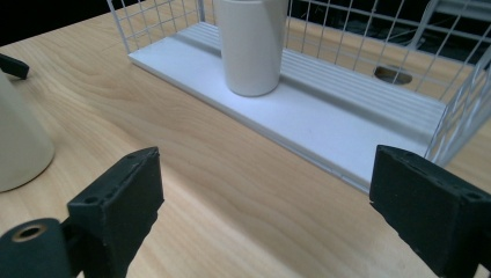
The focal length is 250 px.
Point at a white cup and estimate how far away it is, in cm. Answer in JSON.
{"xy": [251, 19], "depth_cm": 22.4}
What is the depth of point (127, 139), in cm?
27.2
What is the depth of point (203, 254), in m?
0.189
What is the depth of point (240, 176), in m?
0.235
